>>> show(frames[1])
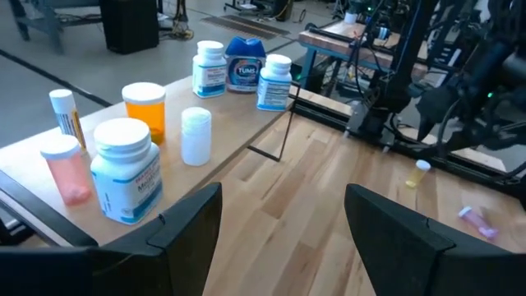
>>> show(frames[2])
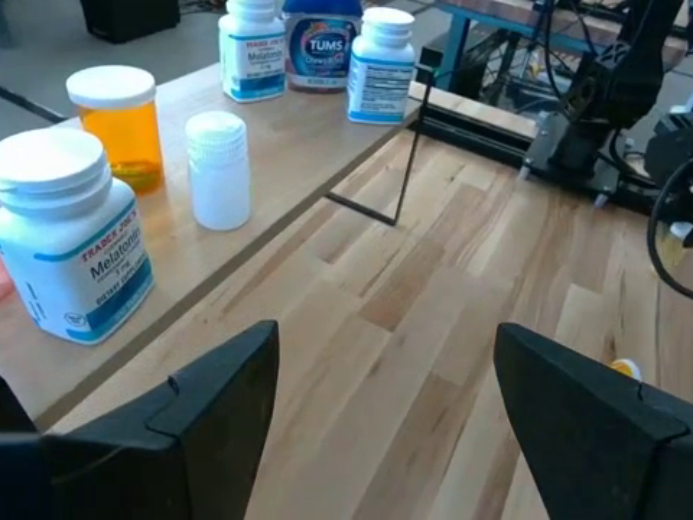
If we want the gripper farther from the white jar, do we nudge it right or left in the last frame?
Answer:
right
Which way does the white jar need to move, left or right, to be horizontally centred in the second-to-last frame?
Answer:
right
